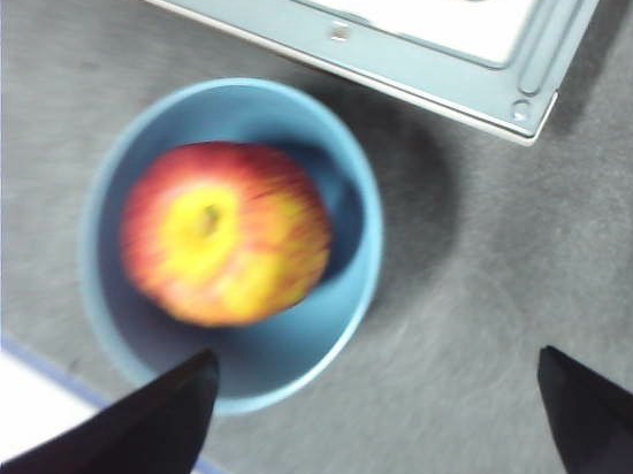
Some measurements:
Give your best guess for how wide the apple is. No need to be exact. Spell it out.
Three inches.

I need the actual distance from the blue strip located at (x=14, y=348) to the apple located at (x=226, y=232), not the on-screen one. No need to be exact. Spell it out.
Seven inches.

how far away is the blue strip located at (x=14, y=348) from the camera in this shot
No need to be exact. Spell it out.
Eleven inches.

